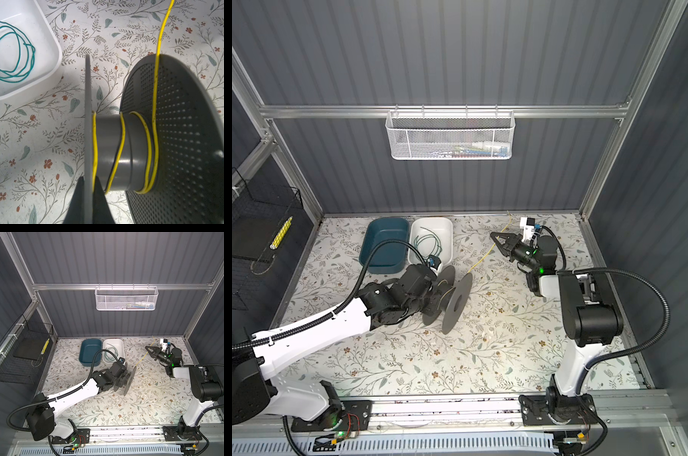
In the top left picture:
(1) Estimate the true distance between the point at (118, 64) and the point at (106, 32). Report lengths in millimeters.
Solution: 89 mm
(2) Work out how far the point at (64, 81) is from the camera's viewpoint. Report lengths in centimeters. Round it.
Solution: 27 cm
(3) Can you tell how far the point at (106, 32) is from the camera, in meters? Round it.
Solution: 0.32 m
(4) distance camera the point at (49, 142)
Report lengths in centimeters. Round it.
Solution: 23 cm
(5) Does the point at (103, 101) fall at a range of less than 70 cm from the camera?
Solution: yes
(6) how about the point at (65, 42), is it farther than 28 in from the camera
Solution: no
